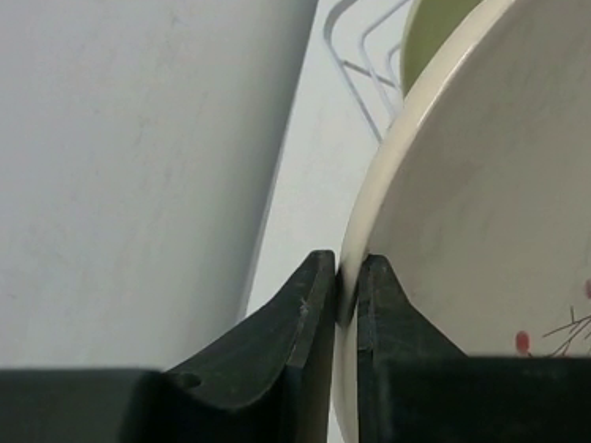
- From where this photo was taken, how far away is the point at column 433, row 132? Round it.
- 6 inches.
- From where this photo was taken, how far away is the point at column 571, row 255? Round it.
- 8 inches.
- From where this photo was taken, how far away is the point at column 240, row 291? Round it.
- 25 inches.
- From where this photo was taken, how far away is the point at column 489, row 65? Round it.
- 6 inches.
